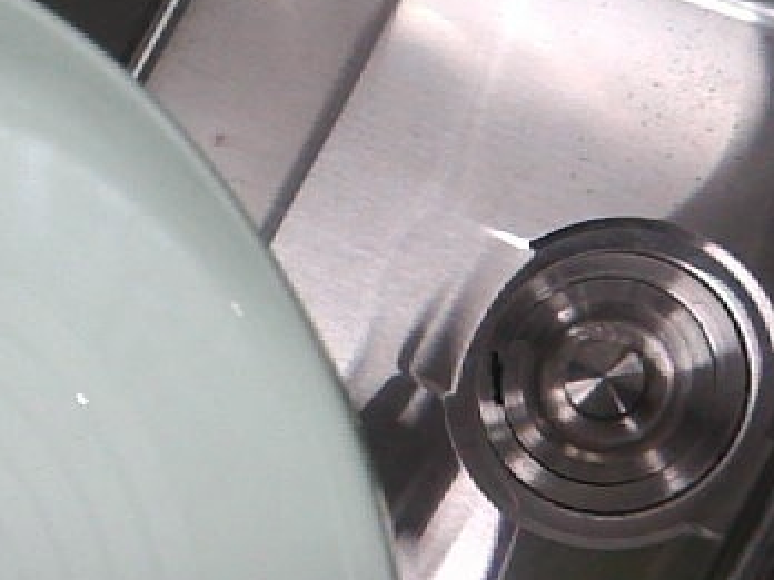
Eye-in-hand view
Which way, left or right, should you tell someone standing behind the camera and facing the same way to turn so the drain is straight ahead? Right
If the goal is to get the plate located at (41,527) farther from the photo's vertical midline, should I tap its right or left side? Right
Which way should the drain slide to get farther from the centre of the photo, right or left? Right
